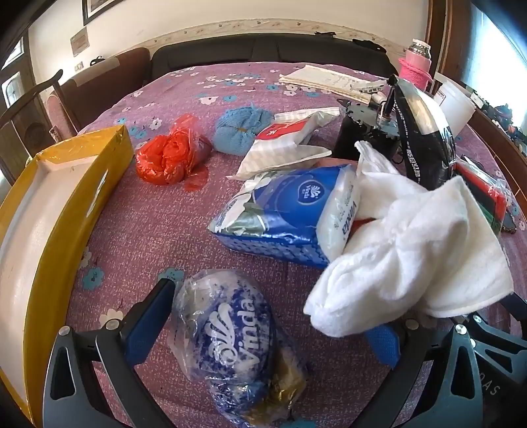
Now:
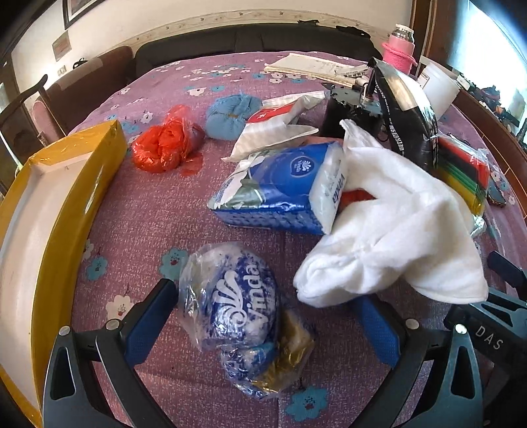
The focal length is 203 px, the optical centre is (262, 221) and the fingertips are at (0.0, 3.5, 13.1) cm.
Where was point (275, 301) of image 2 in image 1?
[269, 340]
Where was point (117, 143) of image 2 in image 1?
[122, 149]
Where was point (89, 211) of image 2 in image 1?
[90, 216]
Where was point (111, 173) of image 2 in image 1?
[114, 181]
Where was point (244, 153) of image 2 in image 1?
[250, 172]
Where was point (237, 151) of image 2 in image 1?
[244, 170]
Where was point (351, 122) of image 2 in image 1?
[367, 145]
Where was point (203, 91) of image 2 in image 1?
[215, 100]
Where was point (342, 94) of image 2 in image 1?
[357, 112]
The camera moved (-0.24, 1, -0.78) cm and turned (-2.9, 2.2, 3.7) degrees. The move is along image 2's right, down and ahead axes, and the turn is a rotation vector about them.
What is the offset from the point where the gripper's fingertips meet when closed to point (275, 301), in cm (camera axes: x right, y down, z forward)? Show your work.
Match in image 1: (269, 340)
Lens distortion: too large to triangulate
Estimated depth ≈ 8.1 cm
Right of the camera ≈ 0.5 cm
Down from the camera ≈ 3.4 cm
From the fingertips = (right, down, depth) - fingertips = (0.5, 3.4, 8.1) - (0.0, 3.5, 13.1) = (0.5, -0.1, -5.0) cm
Between the fingers? maybe
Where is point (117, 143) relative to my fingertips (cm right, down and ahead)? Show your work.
Match in image 1: (122, 149)
Lens distortion: too large to triangulate
Estimated depth ≈ 16.6 cm
Right of the camera ≈ -15.7 cm
Down from the camera ≈ -8.4 cm
From the fingertips = (right, down, depth) - fingertips = (-15.7, -8.4, 16.6) - (0.0, 3.5, 13.1) = (-15.7, -11.9, 3.5) cm
Between the fingers? no
